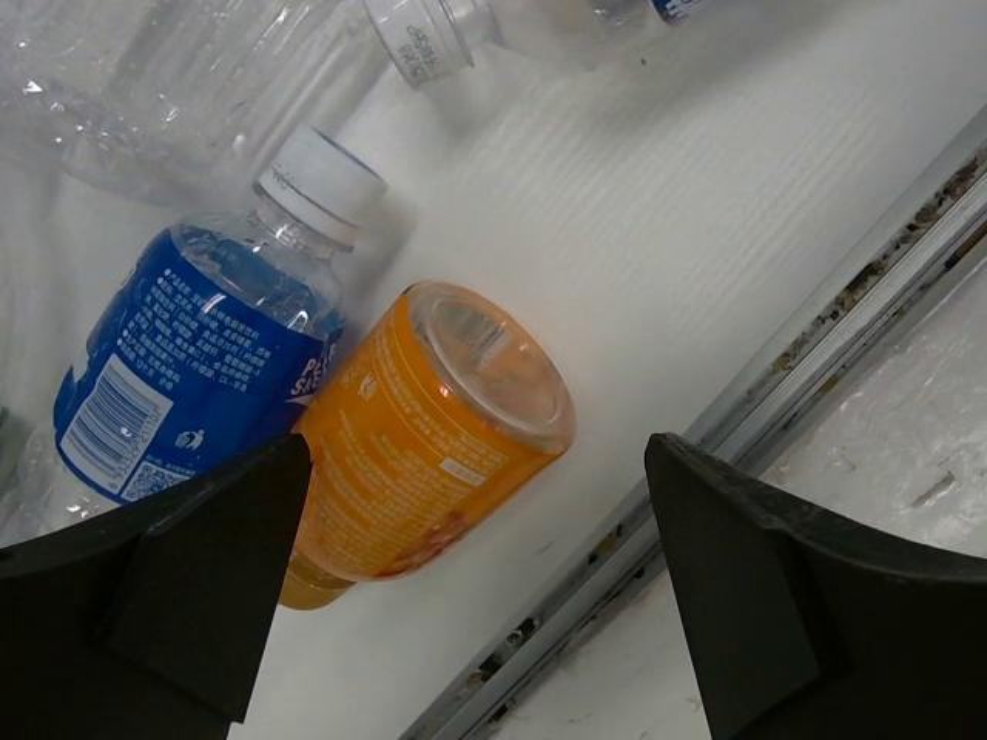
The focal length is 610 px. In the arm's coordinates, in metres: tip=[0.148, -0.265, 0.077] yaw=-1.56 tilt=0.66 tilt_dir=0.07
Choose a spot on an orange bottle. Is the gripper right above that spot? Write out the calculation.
Orange bottle: at (448, 412)
Spot straight below the gripper: (474, 444)
Gap right in the image ≈ -0.006 m
Gap up in the image ≈ 0.010 m
Image right, in the arm's axes = (cos(yaw), sin(yaw)) = (cos(-1.56), sin(-1.56)) = (0.011, -1.000)
Image up, in the arm's axes = (-sin(yaw), cos(yaw)) = (1.000, 0.011)
Move = gap right × image right + gap up × image up = -0.006 × (0.011, -1.000) + 0.010 × (1.000, 0.011) = (0.010, 0.006) m
New position = tip + move = (0.148, -0.265) + (0.010, 0.006) = (0.158, -0.259) m
Length of the move = √(0.010² + 0.006²) = 0.012 m
Lined up (within 0.02 m)? 0.012 < 0.02, so yes
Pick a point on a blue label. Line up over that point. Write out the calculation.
Blue label: at (193, 378)
Spot straight below the gripper: (474, 444)
Gap right in the image ≈ -0.074 m
Gap up in the image ≈ 0.015 m
Image right, in the arm's axes = (cos(yaw), sin(yaw)) = (cos(-1.56), sin(-1.56)) = (0.011, -1.000)
Image up, in the arm's axes = (-sin(yaw), cos(yaw)) = (1.000, 0.011)
Move = gap right × image right + gap up × image up = -0.074 × (0.011, -1.000) + 0.015 × (1.000, 0.011) = (0.014, 0.074) m
New position = tip + move = (0.148, -0.265) + (0.014, 0.074) = (0.162, -0.191) m
Length of the move = √(0.014² + 0.074²) = 0.075 m
Already lined up (within 0.02 m)? 0.075 ≥ 0.02, so no
